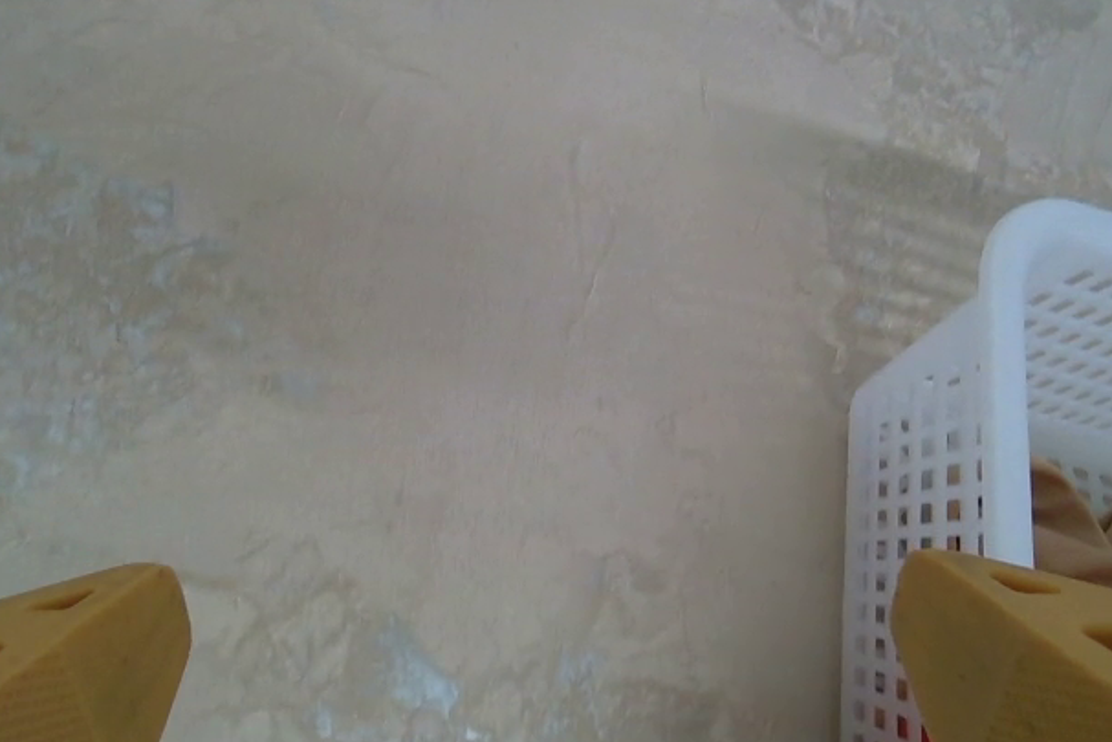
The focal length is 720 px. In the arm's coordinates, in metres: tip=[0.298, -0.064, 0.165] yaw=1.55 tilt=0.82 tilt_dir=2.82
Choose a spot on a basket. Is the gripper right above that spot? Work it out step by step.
Basket: pixel (1015, 376)
Going straight down, the gripper lands at: (385, 572)
Gap right in the image ≈ 0.150 m
Gap up in the image ≈ 0.052 m
Image right, in the arm's axes = (cos(yaw), sin(yaw)) = (cos(1.55), sin(1.55)) = (0.021, 1.000)
Image up, in the arm's axes = (-sin(yaw), cos(yaw)) = (-1.000, 0.021)
Move = gap right * image right + gap up * image up = 0.150 * (0.021, 1.000) + 0.052 * (-1.000, 0.021) = (-0.049, 0.151) m
Target = tip + move = (0.298, -0.064) + (-0.049, 0.151) = (0.249, 0.087) m
Length of the move = sqrt((-0.049)^2 + 0.151^2) = 0.159 m
Lined up (within 0.02 m)? 0.159 >= 0.02, so no
